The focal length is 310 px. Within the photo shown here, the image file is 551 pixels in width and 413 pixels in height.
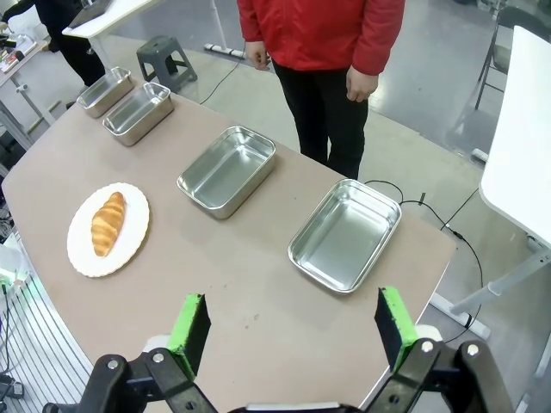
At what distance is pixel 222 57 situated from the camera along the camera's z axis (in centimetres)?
249.4

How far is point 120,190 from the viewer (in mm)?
649

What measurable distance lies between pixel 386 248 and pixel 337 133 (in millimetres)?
711

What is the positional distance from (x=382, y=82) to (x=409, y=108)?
330 mm

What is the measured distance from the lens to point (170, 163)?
0.684 metres

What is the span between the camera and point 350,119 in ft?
3.411

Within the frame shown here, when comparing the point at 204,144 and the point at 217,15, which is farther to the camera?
the point at 217,15

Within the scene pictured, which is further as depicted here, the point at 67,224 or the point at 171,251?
the point at 67,224

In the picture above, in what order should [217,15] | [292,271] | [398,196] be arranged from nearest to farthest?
[292,271] < [398,196] < [217,15]

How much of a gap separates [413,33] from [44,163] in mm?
2969

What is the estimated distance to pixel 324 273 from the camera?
0.517 meters

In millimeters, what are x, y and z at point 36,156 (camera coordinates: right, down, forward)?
(-793, -187, 803)

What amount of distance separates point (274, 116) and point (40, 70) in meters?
3.762

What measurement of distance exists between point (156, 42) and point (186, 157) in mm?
1968

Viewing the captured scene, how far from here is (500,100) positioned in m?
1.849

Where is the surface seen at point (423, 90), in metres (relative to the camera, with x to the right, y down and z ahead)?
(1.068, -0.886, 1.972)

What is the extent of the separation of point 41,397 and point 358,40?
4.150 ft

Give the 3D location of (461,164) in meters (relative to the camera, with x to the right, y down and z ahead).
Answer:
(1.110, -0.286, 1.620)

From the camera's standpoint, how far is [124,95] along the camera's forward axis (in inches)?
33.79

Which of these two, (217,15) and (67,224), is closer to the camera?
(67,224)

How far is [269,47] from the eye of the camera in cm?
85.5

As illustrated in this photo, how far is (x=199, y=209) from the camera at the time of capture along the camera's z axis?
2.002 ft

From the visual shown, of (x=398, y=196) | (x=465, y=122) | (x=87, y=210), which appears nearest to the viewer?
(x=87, y=210)
